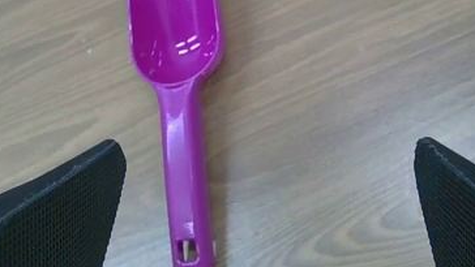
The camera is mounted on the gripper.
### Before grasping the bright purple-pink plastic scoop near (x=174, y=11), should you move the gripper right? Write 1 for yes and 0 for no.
0

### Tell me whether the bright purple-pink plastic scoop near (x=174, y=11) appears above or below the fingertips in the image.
above

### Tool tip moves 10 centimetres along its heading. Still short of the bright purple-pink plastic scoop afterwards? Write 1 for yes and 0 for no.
1

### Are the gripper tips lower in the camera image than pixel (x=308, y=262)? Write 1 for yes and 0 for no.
0

